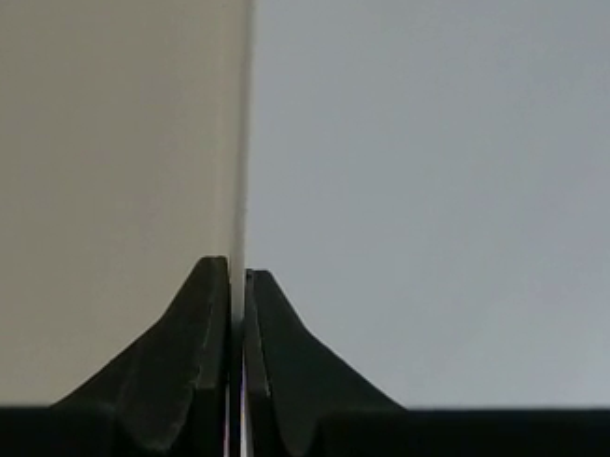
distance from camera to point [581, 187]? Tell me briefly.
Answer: Estimated at 68.3 cm.
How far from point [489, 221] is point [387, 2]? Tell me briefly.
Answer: approx 22.9 cm
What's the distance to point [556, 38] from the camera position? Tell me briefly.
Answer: Approximately 62.1 cm.
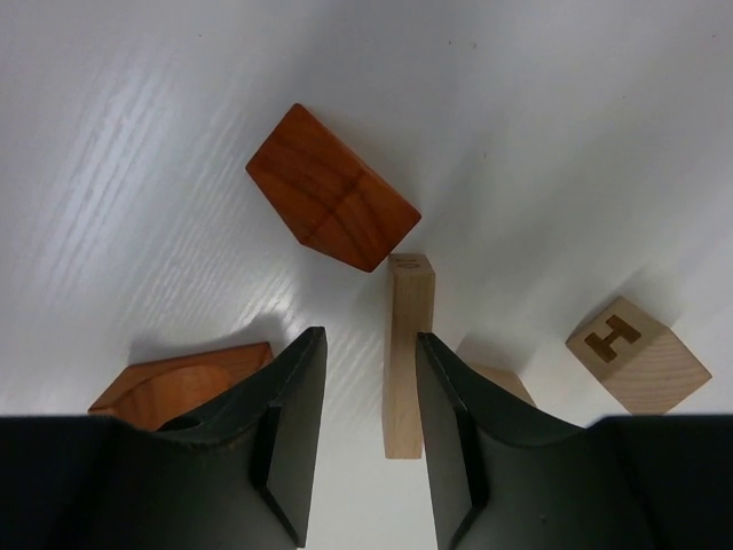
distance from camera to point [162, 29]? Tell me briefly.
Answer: Estimated at 14.0 cm.
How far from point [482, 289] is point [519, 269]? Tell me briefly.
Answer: approx 1.6 cm
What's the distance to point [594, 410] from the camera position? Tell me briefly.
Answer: Approximately 19.5 cm.
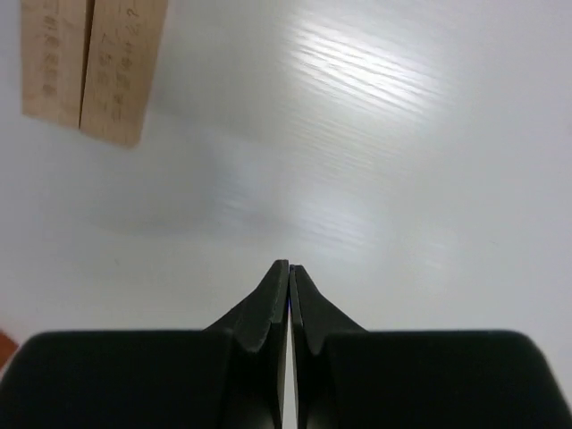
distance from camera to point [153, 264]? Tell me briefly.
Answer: Estimated at 21.9 cm.
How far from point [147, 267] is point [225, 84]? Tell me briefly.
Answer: approx 12.3 cm
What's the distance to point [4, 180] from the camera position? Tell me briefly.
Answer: Approximately 18.5 cm.
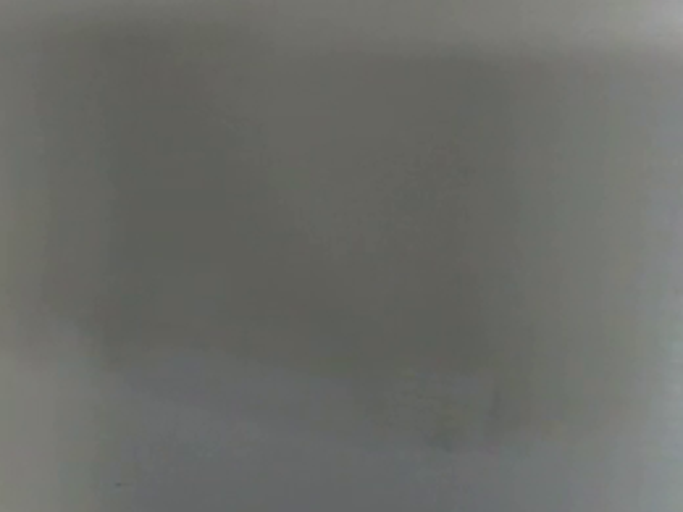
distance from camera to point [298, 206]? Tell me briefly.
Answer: Estimated at 15.6 cm.
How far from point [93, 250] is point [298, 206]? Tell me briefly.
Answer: approx 3.5 cm
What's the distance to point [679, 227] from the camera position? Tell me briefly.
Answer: Approximately 14.7 cm.
